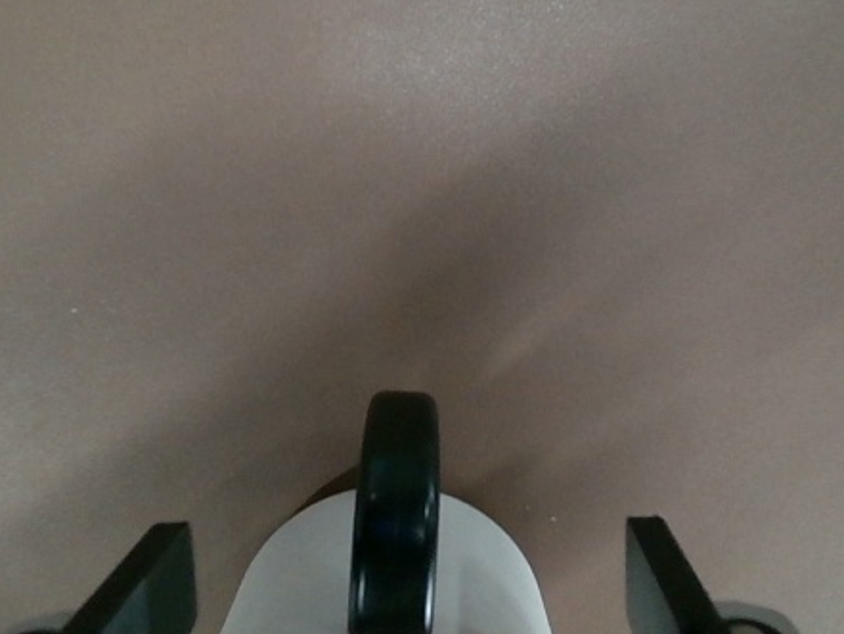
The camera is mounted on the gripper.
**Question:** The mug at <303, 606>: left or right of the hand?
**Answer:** Left, no doubt.

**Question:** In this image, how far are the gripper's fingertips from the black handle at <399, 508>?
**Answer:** 22 millimeters, roughly.

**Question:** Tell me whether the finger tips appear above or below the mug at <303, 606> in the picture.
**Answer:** The finger tips appear above the mug at <303, 606> in the picture.

